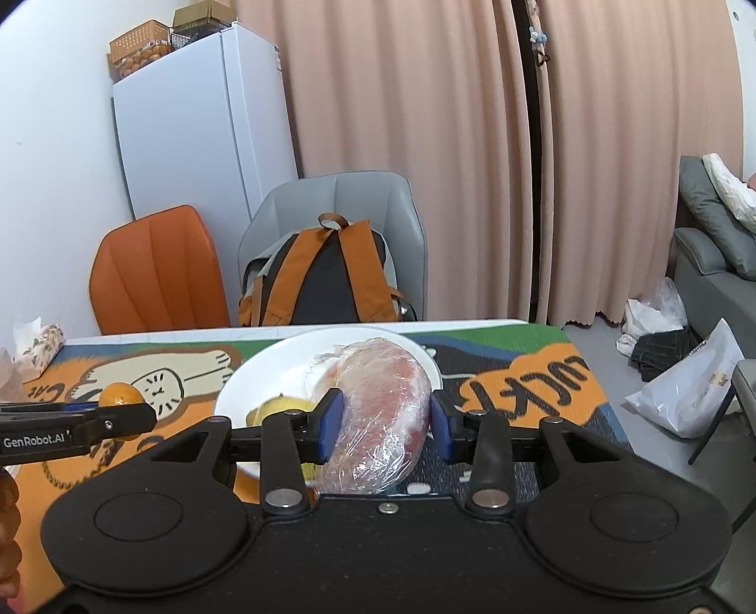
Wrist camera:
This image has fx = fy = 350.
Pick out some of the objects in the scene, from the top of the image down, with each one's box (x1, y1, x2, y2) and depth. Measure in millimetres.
beige curtain: [237, 0, 533, 319], 1186 mm
white refrigerator: [113, 23, 297, 324], 867 mm
gray chair: [239, 171, 428, 320], 759 mm
orange chair: [89, 205, 230, 334], 953 mm
backpack: [239, 213, 414, 326], 698 mm
white plastic bag: [616, 277, 687, 357], 1358 mm
white plate: [214, 326, 442, 478], 359 mm
orange fruit: [98, 382, 145, 407], 167 mm

